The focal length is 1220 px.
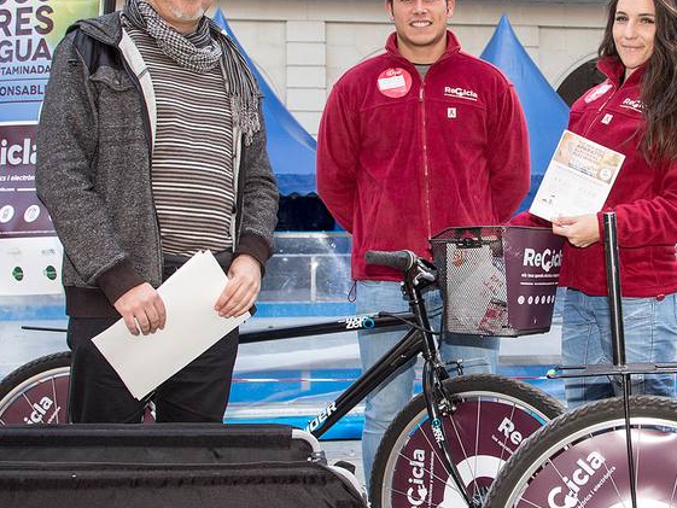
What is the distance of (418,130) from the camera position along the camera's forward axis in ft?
12.7

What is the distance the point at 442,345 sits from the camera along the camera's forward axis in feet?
12.5

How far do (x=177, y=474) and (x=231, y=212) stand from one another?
1174mm

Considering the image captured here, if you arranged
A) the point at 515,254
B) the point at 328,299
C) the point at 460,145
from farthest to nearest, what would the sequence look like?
the point at 328,299, the point at 460,145, the point at 515,254

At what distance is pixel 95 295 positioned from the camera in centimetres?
321

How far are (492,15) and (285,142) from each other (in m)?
7.39

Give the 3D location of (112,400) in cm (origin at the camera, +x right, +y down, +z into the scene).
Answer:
(-57, 38, 320)

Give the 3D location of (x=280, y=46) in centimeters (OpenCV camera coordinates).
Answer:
(-92, -345, 2102)

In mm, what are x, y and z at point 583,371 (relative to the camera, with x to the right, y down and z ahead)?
(552, 263, 2701)

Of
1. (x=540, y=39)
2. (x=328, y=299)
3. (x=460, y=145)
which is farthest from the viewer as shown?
(x=540, y=39)

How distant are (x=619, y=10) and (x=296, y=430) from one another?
1.65 meters

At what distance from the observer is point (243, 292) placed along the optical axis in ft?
10.2

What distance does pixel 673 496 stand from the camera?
270cm

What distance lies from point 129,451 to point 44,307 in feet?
20.4

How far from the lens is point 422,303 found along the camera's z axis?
350 cm

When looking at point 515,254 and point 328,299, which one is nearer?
point 515,254

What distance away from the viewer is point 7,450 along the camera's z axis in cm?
254

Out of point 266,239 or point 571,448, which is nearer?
point 571,448

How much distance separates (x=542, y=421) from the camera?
344 centimetres

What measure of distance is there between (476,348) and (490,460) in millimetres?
468

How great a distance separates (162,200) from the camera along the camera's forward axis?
10.7 ft

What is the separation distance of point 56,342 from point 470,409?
5151 millimetres
